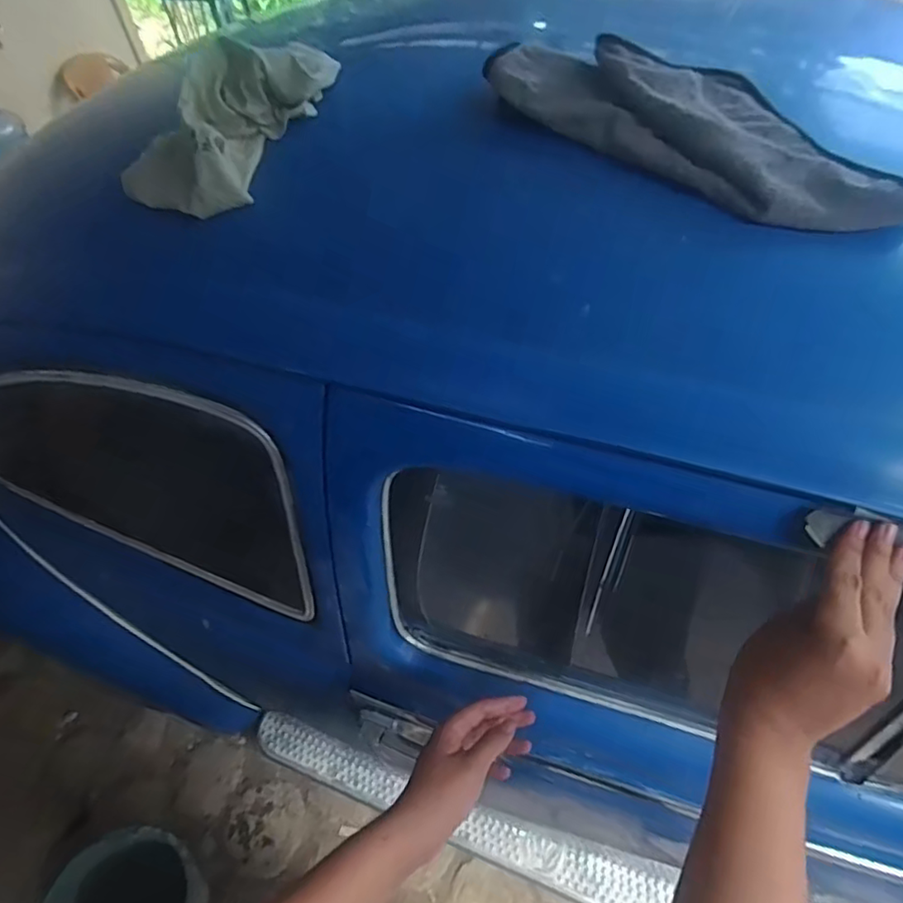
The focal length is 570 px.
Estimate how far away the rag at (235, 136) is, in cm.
52.3
